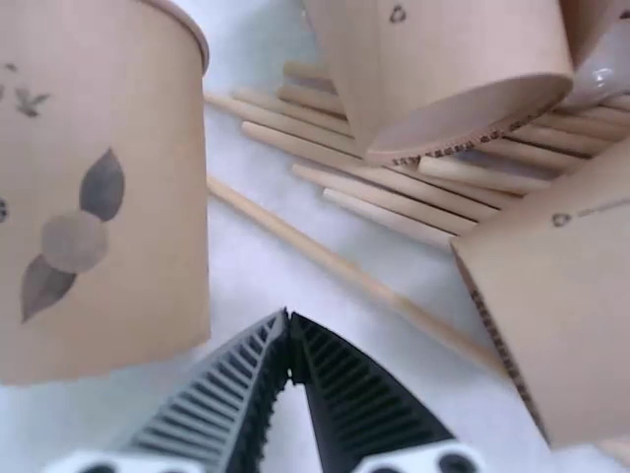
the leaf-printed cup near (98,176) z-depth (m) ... 0.107
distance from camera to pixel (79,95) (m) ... 0.104
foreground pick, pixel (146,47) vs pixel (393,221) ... pixel (146,47)
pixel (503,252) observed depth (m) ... 0.116
